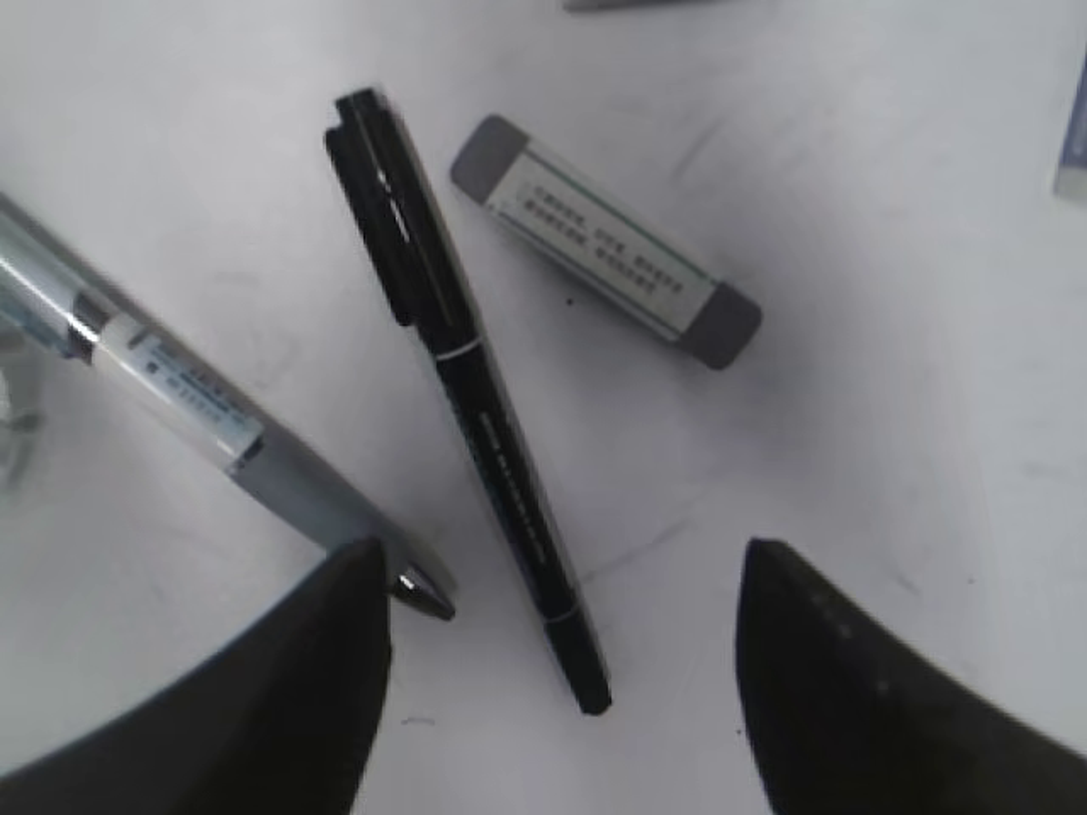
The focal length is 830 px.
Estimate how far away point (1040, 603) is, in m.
0.200
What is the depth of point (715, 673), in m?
0.197
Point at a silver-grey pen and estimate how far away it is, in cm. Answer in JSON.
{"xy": [204, 425], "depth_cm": 16.4}
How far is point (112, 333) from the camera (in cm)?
15.9
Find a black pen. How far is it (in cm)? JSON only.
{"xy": [466, 382], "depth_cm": 16.2}
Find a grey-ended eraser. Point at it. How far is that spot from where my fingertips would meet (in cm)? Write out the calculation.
Where the fingertips would meet: at (559, 596), depth: about 12.0 cm
Grey-ended eraser: at (603, 243), depth: about 15.7 cm
Ahead = object depth - fingertip depth = 15.7 - 12.0 = 3.7 cm
Right of the fingertips: about 0.9 cm
Down from the fingertips: about -5.7 cm
Distance = sqrt(ahead^2 + right^2 + down^2) = sqrt(3.7^2 + 0.9^2 + (-5.7)^2) = 6.9 cm
